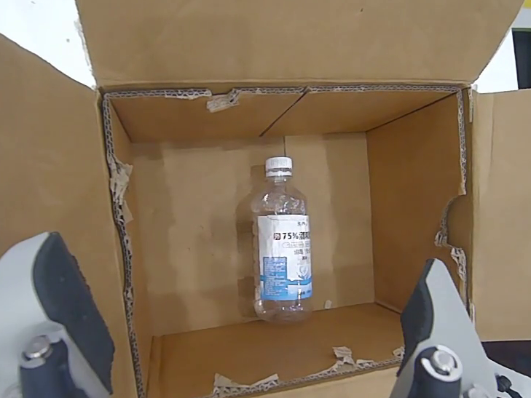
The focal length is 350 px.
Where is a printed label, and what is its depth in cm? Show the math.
Location: (284, 245)
Edges: (282, 214), (286, 299)
Size in pixels = sqrt((286 - 282)^2 + (299 - 214)^2) = 85 px
True size ≈ 9.0 cm
Depth = focal length * true size / size in pixels = 350 * 9.0 / 85 = 37.1 cm
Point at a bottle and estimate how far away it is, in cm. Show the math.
Location: (280, 213)
Edges: (278, 157), (284, 321)
Size in pixels = sqrt((284 - 278)^2 + (321 - 157)^2) = 164 px
True size ≈ 17.9 cm
Depth = focal length * true size / size in pixels = 350 * 17.9 / 164 = 38.2 cm
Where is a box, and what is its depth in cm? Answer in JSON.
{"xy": [261, 8], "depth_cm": 20.9}
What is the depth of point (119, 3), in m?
0.190
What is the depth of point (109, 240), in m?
0.233
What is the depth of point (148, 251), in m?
0.394
